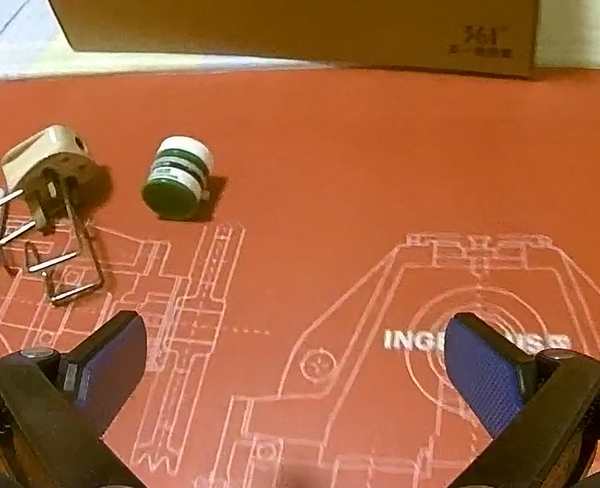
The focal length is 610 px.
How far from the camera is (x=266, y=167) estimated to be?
0.33 m

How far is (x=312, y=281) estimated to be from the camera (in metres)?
0.28

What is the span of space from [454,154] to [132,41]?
24.1cm

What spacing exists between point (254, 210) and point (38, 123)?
186 mm

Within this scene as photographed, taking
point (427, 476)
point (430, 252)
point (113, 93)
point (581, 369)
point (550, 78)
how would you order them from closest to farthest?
point (581, 369) < point (427, 476) < point (430, 252) < point (550, 78) < point (113, 93)

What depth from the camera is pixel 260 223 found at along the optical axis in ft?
1.02

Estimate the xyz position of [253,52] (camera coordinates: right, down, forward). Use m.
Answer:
(-0.030, -0.123, 0.386)

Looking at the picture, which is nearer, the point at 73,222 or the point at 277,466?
the point at 277,466

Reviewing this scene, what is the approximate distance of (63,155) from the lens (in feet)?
1.01

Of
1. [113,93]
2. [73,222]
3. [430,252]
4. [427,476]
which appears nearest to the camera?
[427,476]

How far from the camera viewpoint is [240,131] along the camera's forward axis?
0.35 m

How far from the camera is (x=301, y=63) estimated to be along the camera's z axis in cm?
38.3

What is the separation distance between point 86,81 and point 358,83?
0.646ft

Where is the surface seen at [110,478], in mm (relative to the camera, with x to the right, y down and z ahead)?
(-21, 27, 64)

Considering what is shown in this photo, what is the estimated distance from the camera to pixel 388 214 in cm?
30.0

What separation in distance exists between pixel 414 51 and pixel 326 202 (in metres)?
0.11

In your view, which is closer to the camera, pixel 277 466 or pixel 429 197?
pixel 277 466

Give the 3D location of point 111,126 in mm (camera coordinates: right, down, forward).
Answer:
(-120, -73, 377)

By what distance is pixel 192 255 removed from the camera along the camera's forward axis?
0.997ft

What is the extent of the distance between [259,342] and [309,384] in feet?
0.10

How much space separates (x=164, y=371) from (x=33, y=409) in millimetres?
194

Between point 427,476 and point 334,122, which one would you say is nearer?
point 427,476

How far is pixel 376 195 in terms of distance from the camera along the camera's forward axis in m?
0.31
